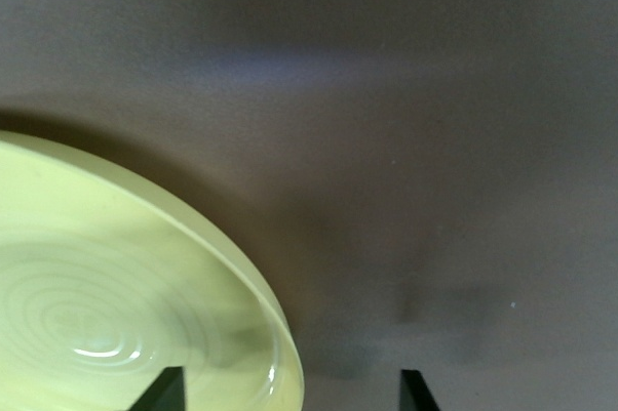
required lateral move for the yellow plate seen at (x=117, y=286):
Left.
